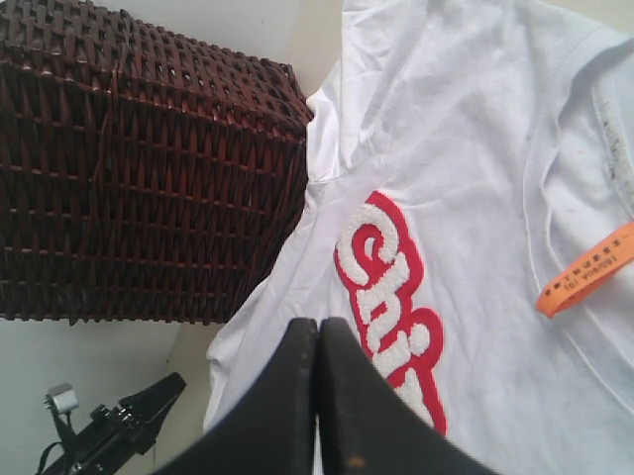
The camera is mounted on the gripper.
To remove the basket located at (153, 142) from the shot by discarding one half, left or right, which half goes? -> left
Trimming one side off the image so that the white T-shirt located at (472, 165) stays in, which side goes, the right or left? -> left
